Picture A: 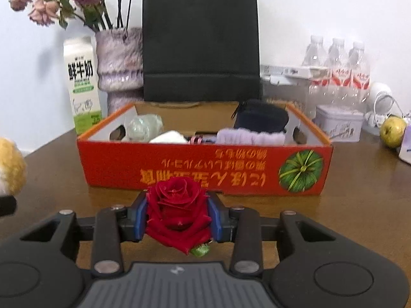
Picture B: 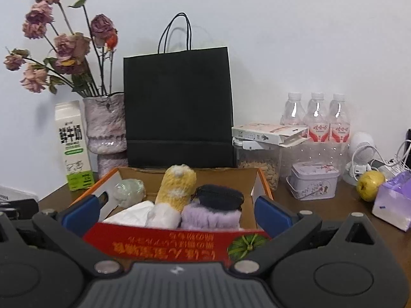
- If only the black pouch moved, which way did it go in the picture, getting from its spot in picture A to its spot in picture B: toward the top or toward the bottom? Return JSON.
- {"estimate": "toward the bottom"}
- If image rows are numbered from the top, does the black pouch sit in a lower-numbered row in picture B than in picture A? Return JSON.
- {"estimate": "no"}
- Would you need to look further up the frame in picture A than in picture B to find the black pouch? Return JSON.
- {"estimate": "yes"}
